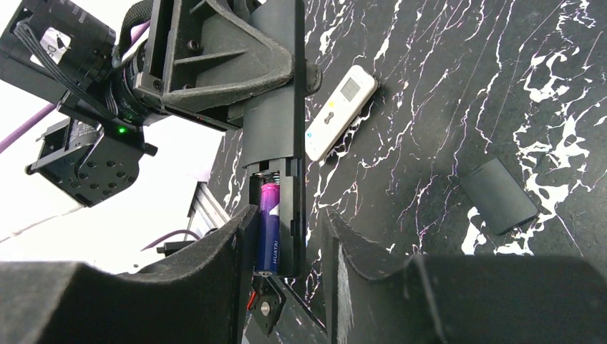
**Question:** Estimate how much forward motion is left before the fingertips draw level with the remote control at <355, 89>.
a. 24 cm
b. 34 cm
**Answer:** a. 24 cm

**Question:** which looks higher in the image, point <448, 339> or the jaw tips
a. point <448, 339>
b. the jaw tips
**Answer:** b. the jaw tips

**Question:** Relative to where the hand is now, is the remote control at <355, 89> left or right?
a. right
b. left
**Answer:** a. right

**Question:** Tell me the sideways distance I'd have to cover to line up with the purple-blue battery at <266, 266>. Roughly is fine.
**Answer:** left 1 cm

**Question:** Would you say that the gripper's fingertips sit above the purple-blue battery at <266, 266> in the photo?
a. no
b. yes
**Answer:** b. yes

